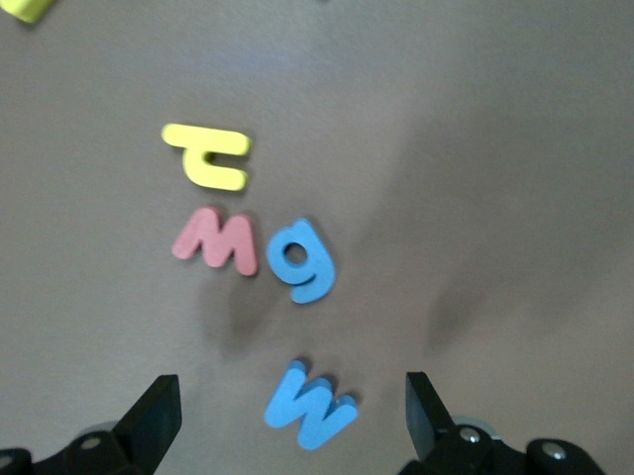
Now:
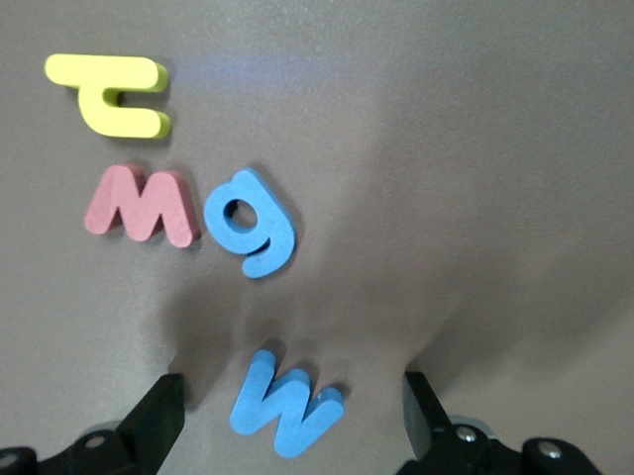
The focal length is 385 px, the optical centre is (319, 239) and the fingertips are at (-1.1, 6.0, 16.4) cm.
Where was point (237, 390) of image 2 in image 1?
[272, 391]
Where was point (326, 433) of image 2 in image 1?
[341, 431]
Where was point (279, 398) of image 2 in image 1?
[306, 400]
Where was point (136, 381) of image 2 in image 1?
[189, 380]
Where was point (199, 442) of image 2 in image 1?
[234, 433]
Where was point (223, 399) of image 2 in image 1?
[259, 398]
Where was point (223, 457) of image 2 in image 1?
[253, 446]
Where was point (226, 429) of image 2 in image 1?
[259, 423]
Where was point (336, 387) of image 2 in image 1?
[352, 394]
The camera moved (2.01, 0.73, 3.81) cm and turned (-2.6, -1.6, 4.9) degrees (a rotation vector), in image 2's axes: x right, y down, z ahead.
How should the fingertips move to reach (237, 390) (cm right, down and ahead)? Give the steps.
Same point in image 1: (272, 391)
Lens distortion: small
Corrected for the turn = (272, 391) rotated by (2.6, 1.6, -4.9) degrees = (296, 374)
Parallax in x = 296 - 237 = 59 px
Pixels from centre = 296 - 319 = -23 px
Depth = (focal length * move right - pixels from centre * move ahead) / parallax = (385 * 2.01 - (-23) * 3.81) / 59 = (773.85 - (-87.63)) / 59 = 861.48 / 59 = 14.6 cm
Right of the camera = (x - centre x) * depth / focal length = (237 - 319) * 14.6 / 385 = -3.1 cm
Down from the camera = (y - centre y) * depth / focal length = (390 - 239) * 14.6 / 385 = 5.7 cm
From the fingertips = (right, down, depth) - fingertips = (-3.1, 5.7, 14.6) - (-1.1, 6.0, 16.4) = (-2.0, -0.3, -1.8) cm
If I closed now, would that point be between the fingertips? maybe
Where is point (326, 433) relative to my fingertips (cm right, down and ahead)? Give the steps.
Same point in image 1: (341, 431)
Lens distortion: small
Corrected for the turn = (341, 431) rotated by (2.6, 1.6, -4.9) degrees = (367, 407)
Parallax in x = 367 - 326 = 41 px
Pixels from centre = 367 - 319 = 48 px
Depth = (focal length * move right - pixels from centre * move ahead) / parallax = (385 * 2.01 - 48 * 3.81) / 41 = (773.85 - 182.88) / 41 = 590.97 / 41 = 14.4 cm
Right of the camera = (x - centre x) * depth / focal length = (326 - 319) * 14.4 / 385 = 0.3 cm
Down from the camera = (y - centre y) * depth / focal length = (433 - 239) * 14.4 / 385 = 7.3 cm
From the fingertips = (right, down, depth) - fingertips = (0.3, 7.3, 14.4) - (-1.1, 6.0, 16.4) = (1.4, 1.3, -2.0) cm
If I closed now, would that point be between the fingertips? maybe
